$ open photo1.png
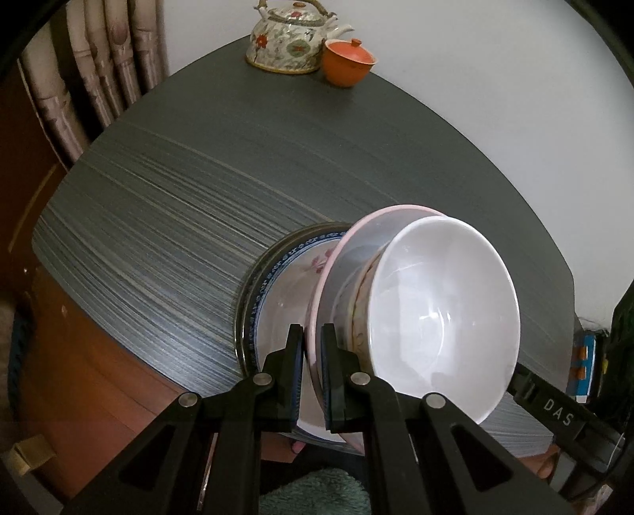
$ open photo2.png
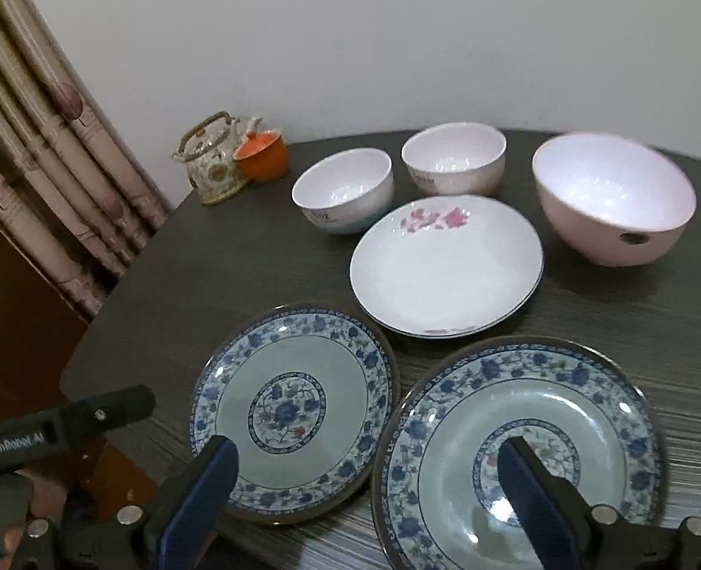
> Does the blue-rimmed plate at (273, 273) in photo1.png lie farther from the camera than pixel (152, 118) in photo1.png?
nope
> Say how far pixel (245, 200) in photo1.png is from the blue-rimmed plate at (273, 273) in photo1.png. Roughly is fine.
9cm
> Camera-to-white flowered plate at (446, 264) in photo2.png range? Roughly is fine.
33cm
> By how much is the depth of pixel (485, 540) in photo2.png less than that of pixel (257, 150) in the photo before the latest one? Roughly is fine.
8cm
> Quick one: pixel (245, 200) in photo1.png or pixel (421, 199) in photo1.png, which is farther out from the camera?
pixel (421, 199) in photo1.png
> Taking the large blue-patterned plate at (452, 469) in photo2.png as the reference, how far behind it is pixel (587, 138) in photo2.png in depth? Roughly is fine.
7cm
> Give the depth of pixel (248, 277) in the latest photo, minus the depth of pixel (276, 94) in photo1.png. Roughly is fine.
14cm
